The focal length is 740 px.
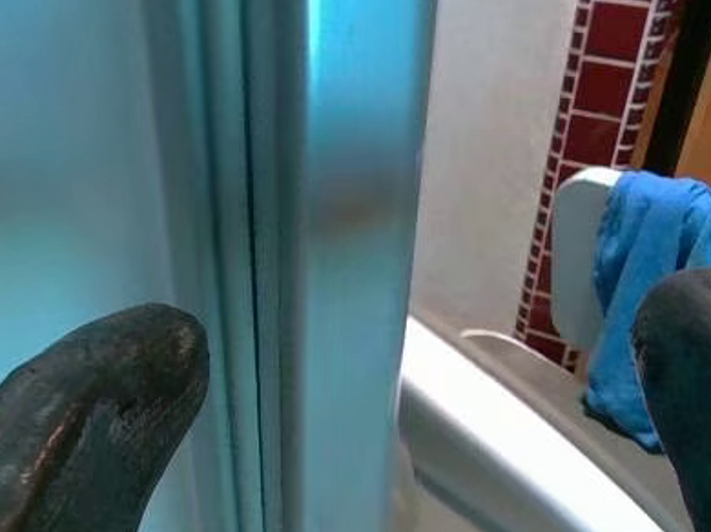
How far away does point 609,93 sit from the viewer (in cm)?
65.7

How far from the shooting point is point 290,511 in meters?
0.139

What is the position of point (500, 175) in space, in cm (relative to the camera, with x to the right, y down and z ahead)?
(14.8, -9.1, 76.1)

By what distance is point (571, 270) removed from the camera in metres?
0.645

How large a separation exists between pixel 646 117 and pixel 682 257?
0.567 feet

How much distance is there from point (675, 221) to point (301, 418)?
486mm

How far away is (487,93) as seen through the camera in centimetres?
72.9

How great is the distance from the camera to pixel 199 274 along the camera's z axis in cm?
11.3

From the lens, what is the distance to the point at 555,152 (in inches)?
28.09

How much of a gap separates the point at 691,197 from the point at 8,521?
1.849ft

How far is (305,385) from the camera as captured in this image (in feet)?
0.415

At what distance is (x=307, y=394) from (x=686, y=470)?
6.3 cm

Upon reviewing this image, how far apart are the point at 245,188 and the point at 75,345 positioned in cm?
3.5

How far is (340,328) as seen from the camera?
121 mm

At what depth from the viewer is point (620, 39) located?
634 millimetres

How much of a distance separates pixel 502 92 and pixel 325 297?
2.115 ft

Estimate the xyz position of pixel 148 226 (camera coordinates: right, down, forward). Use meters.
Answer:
(-0.032, -0.006, 0.115)

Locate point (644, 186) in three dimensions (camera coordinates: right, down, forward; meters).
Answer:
(0.221, -0.060, 0.567)
